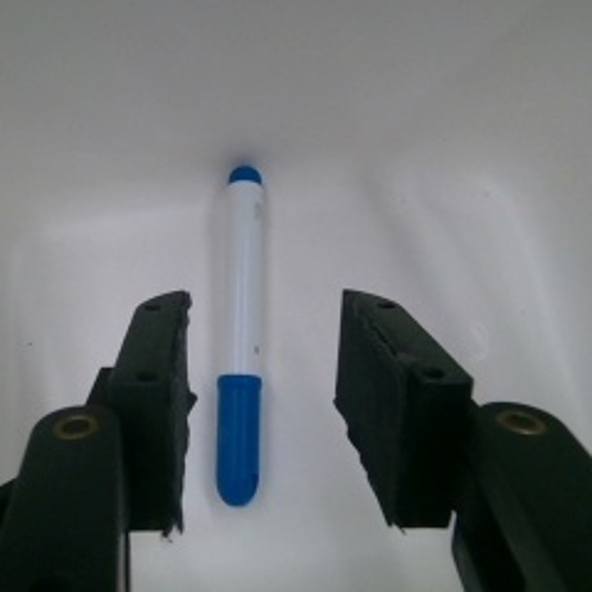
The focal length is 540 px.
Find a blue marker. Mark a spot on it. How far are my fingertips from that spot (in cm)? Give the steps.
Where the fingertips would meet: pixel (261, 327), depth ≈ 11.2 cm
Blue marker: pixel (240, 383), depth ≈ 21.2 cm
Forward = object depth - fingertip depth = 21.2 - 11.2 = 10.0 cm
Right of the fingertips ≈ 0.0 cm
Down from the fingertips ≈ 2.8 cm
Total distance = sqrt(forward^2 + right^2 + down^2) = sqrt(10.0^2 + 0.0^2 + 2.8^2) = 10.4 cm
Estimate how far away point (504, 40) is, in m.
0.175
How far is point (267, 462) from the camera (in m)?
0.206
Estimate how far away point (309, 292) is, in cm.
22.5
